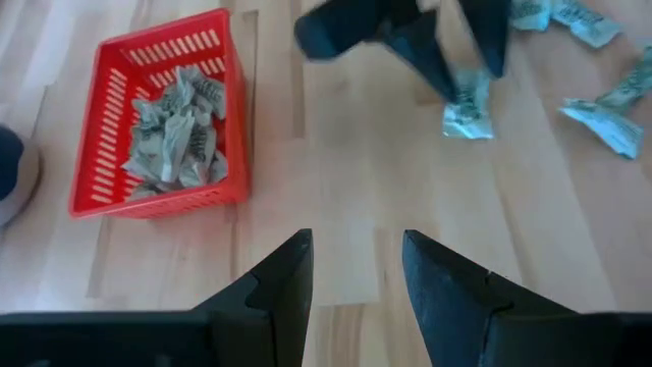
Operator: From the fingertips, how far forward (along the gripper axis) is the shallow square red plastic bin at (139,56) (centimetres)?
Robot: 19.6 cm.
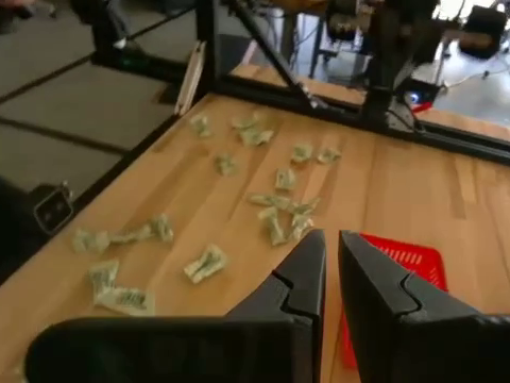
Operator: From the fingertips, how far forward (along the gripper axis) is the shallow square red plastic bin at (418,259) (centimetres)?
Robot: 27.0 cm.
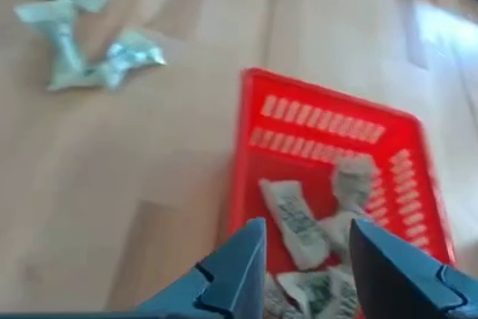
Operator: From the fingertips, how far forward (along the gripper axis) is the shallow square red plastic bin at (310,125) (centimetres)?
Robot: 12.2 cm.
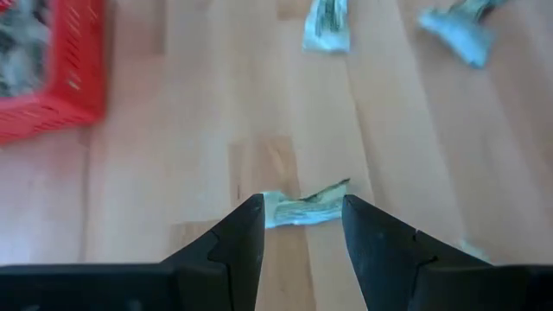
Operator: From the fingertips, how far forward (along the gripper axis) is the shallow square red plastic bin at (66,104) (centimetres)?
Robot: 6.5 cm.
